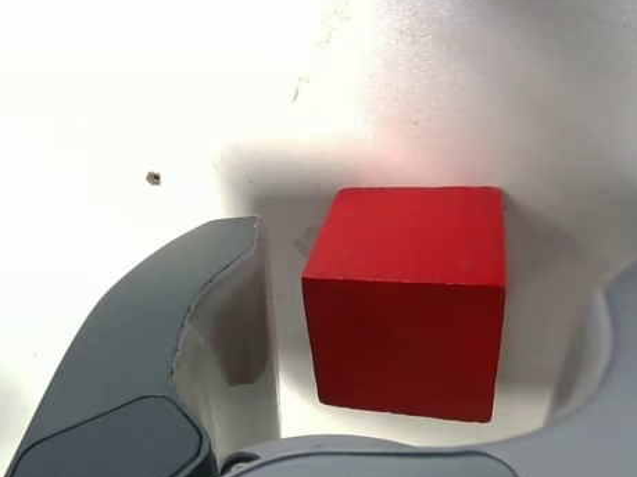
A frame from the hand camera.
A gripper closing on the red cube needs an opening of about 3.8 centimetres.
